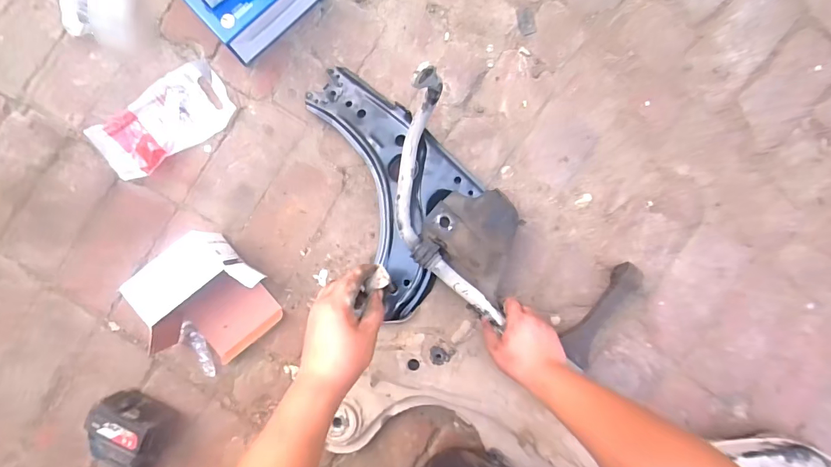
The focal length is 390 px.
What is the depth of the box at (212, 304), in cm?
64.9
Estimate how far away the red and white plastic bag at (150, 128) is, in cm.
69.1
